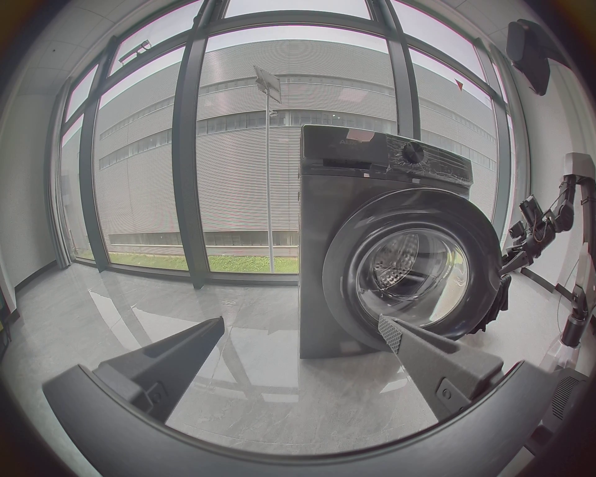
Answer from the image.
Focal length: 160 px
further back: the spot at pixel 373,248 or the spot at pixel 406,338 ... the spot at pixel 373,248
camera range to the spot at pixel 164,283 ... 108 centimetres
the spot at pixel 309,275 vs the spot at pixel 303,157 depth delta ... 10 centimetres
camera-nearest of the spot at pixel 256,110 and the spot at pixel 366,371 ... the spot at pixel 366,371
